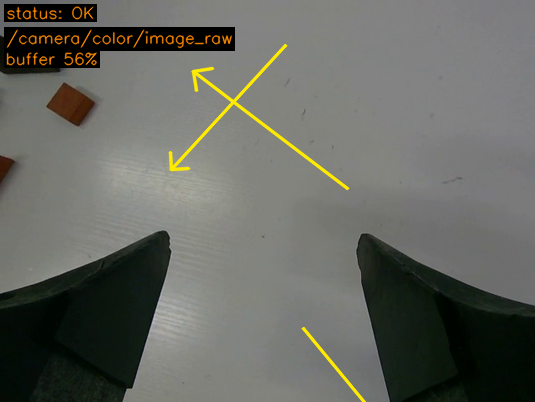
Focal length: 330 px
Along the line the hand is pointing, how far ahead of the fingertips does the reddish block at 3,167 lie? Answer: 5.5 in forward.
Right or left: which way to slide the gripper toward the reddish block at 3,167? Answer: The reddish block at 3,167? left.
